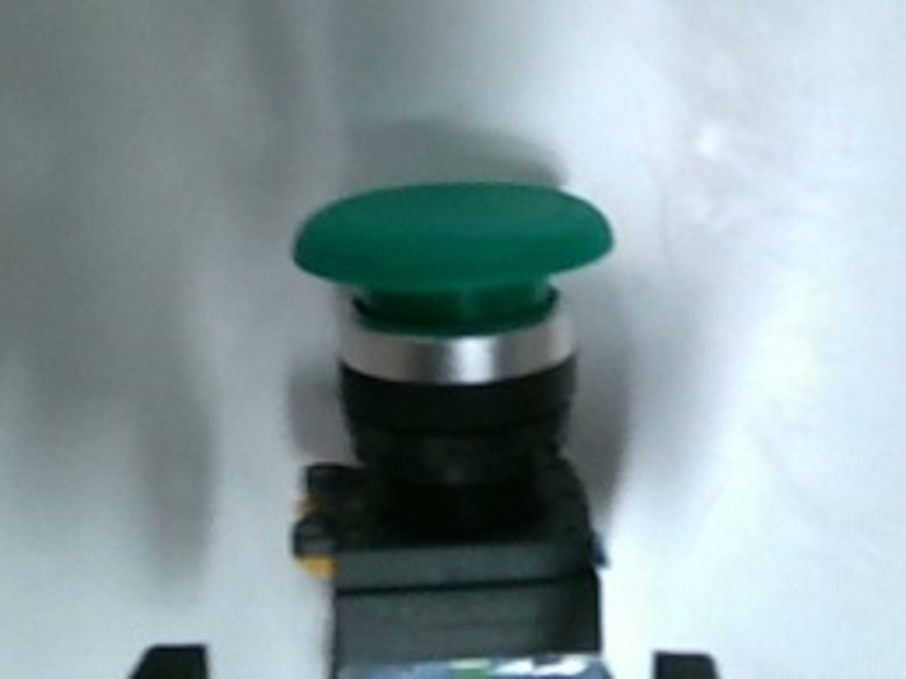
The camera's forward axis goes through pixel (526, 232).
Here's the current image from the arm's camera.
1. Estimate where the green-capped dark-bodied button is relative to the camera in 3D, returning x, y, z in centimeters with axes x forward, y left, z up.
(15.6, 0.8, -0.2)
